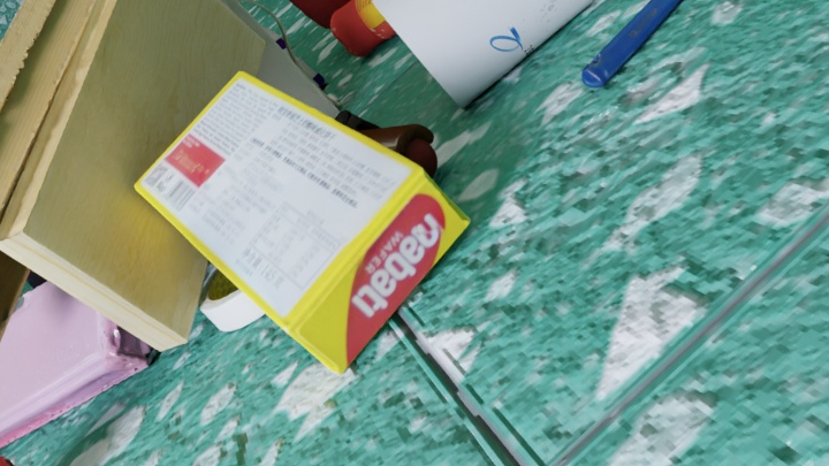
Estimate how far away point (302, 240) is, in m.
0.508
